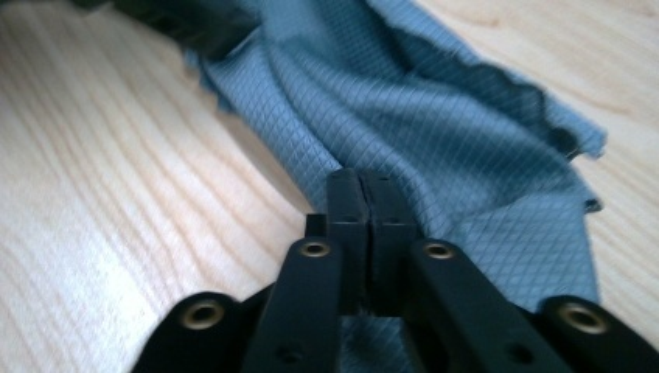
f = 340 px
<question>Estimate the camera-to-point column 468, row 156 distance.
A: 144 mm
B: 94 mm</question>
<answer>B: 94 mm</answer>
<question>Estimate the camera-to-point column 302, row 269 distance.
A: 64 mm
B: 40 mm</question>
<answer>A: 64 mm</answer>
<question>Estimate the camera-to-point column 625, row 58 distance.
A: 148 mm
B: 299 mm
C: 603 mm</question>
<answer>A: 148 mm</answer>
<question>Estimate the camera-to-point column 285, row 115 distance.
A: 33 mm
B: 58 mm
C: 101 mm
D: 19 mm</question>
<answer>C: 101 mm</answer>
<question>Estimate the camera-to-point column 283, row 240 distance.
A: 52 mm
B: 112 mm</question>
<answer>B: 112 mm</answer>
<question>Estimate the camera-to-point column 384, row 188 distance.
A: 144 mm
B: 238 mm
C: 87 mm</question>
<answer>C: 87 mm</answer>
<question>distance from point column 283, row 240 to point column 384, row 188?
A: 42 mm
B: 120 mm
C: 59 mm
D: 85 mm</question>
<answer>A: 42 mm</answer>
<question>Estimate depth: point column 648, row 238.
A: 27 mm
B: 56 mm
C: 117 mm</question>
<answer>C: 117 mm</answer>
